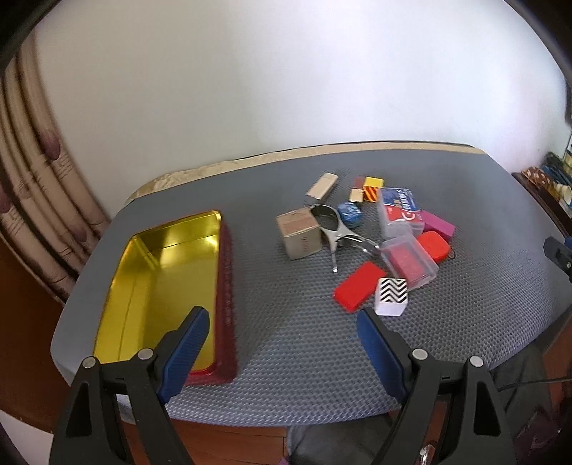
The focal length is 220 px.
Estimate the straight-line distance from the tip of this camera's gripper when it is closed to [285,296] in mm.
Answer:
115

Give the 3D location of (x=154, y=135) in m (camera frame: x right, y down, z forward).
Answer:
(-0.368, -0.321, 0.506)

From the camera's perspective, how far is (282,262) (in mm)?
278

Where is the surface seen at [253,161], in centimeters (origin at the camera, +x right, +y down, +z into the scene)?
(-6.7, -20.8, 51.1)

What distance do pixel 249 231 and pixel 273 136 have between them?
1.077ft

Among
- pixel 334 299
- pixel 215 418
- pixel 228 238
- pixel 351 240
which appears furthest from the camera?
pixel 228 238

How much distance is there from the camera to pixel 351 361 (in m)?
0.178

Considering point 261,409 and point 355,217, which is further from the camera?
point 355,217

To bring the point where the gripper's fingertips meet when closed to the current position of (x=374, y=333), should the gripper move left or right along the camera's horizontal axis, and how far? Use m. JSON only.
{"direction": "right", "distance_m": 0.040}

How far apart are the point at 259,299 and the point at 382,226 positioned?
184 millimetres

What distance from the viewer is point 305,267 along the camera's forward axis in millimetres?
265

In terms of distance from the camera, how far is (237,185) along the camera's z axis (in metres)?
0.440

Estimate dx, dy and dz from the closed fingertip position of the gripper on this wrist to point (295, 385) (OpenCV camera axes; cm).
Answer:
(1.4, 9.3, 4.3)

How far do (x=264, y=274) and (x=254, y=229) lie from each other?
0.293ft

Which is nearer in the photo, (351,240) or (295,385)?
(295,385)

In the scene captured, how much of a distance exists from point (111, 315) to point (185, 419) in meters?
0.177

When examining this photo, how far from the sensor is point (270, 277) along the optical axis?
0.869ft

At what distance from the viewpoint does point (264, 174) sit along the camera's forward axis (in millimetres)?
451

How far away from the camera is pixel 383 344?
0.075m

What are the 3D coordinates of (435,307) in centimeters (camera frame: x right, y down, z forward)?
(16.7, 6.7, 19.0)

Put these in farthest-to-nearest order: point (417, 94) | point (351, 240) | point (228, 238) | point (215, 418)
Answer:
1. point (417, 94)
2. point (228, 238)
3. point (351, 240)
4. point (215, 418)

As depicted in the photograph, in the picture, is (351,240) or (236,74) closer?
(351,240)

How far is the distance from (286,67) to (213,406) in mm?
623

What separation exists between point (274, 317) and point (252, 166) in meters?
0.374

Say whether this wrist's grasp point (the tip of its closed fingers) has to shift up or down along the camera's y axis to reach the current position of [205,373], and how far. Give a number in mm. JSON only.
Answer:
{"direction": "down", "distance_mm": 72}

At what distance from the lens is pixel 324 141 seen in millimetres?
529

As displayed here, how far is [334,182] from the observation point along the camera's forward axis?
1.167 ft
